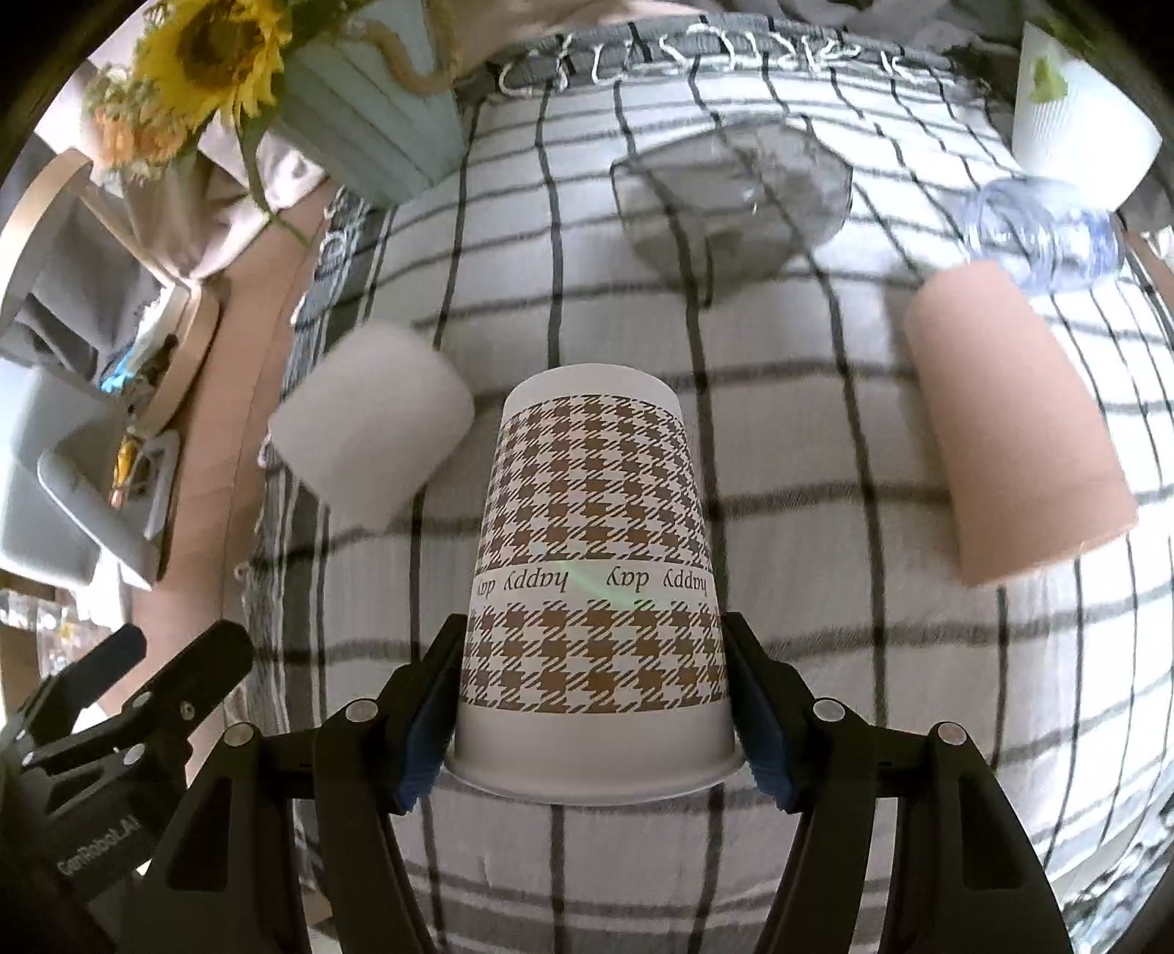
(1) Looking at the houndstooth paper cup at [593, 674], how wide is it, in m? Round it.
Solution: Approx. 0.05 m
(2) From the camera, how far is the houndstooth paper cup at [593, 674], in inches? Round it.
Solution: Approx. 3 in
